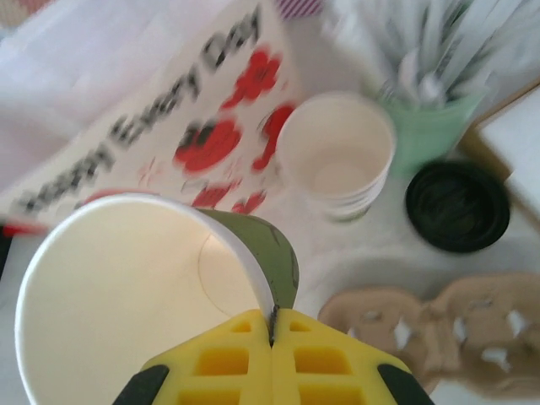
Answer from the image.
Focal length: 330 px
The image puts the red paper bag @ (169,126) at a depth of 0.21 m.
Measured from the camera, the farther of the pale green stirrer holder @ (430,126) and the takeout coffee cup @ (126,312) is the pale green stirrer holder.
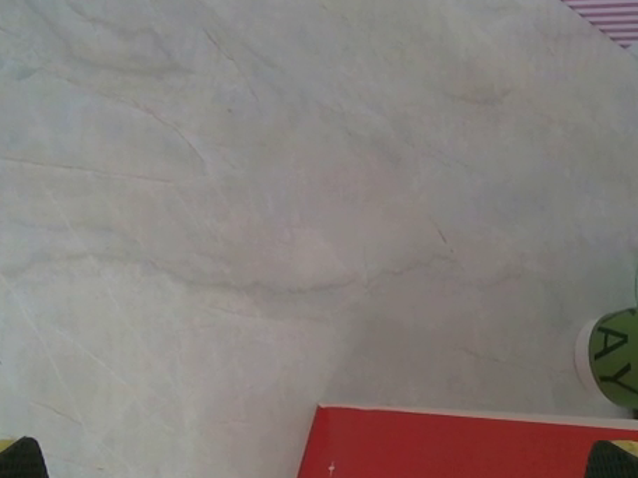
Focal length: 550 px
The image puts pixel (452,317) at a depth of 0.35 m.
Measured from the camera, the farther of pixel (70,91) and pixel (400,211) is pixel (400,211).
